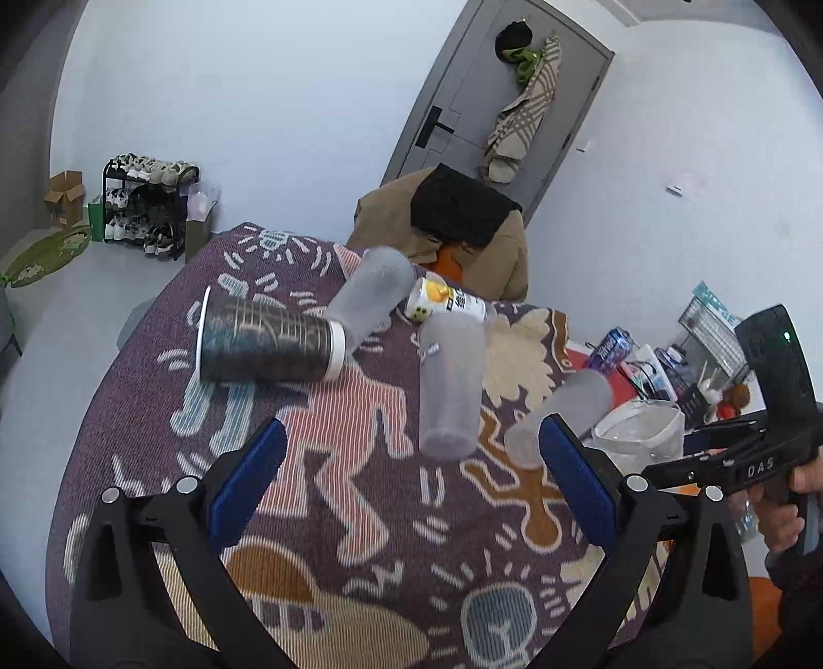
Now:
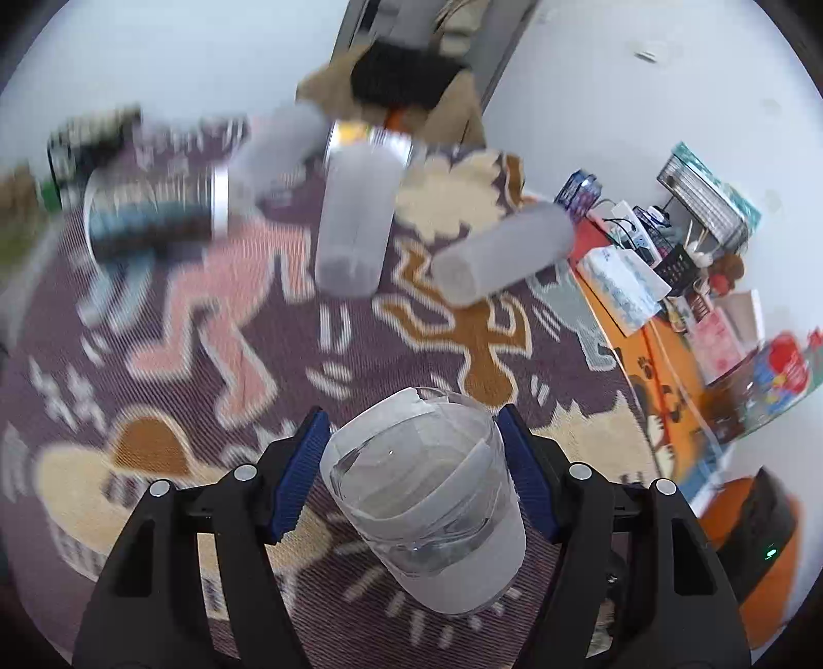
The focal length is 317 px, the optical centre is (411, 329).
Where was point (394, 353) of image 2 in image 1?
[477, 508]
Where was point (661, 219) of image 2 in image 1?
[679, 359]
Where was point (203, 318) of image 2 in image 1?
[317, 464]
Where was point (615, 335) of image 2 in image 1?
hidden
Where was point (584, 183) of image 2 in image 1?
[619, 340]
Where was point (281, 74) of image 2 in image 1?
[338, 175]
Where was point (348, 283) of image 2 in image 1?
[448, 451]
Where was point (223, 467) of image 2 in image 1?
[344, 596]
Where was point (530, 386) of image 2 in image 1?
[570, 530]
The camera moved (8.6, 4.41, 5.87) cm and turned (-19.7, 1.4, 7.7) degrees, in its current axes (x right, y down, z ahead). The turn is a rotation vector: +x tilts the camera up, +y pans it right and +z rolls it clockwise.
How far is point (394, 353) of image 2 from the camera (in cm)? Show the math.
Same point in image 1: (477, 508)
Lens distortion: too large to triangulate
Estimated depth ~ 25.1 cm
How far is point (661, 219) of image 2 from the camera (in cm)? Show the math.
Same point in image 1: (679, 359)
Lens distortion: too large to triangulate
Estimated depth ~ 58.7 cm
